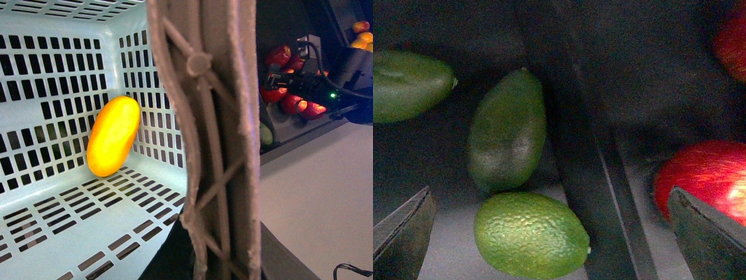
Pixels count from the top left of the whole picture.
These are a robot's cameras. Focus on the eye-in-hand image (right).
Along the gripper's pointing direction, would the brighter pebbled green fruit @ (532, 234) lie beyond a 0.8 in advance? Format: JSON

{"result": true}

